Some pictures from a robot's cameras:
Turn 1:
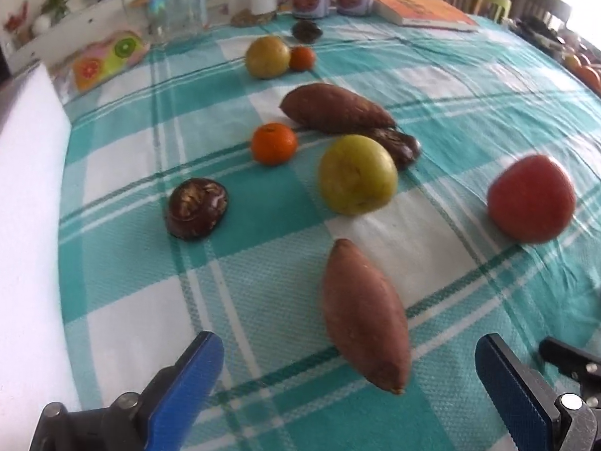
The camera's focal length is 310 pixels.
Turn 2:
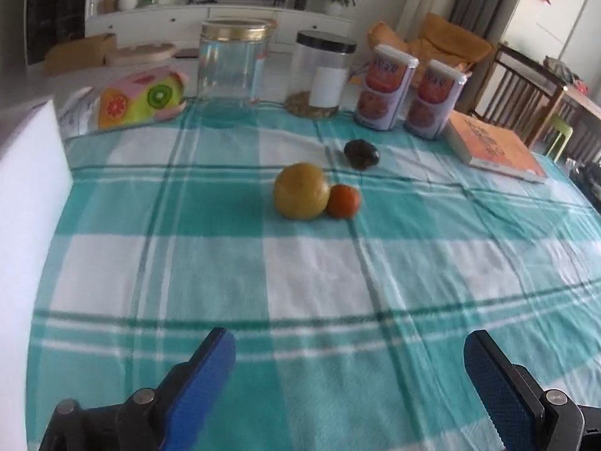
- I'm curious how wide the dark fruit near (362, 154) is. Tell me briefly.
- About 34 mm.
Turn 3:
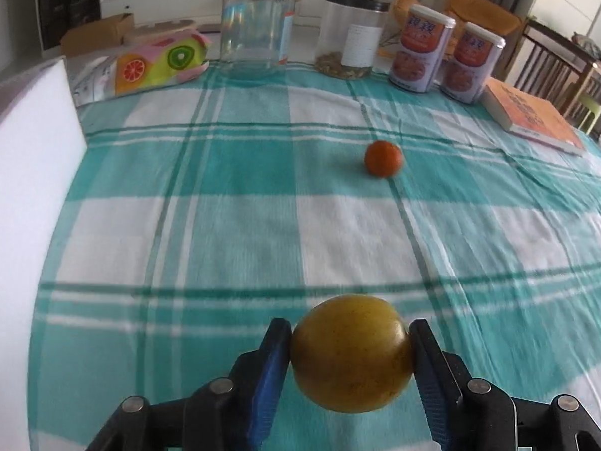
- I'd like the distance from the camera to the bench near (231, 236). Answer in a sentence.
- Its depth is about 190 mm.
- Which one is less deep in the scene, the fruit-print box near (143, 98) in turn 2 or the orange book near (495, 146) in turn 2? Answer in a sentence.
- It looks like the fruit-print box is nearer.
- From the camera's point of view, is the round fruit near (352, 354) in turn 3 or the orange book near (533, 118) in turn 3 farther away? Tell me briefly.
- The orange book, I'd say.
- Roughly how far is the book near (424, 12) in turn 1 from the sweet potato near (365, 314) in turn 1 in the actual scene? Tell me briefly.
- Straight line: 571 mm.
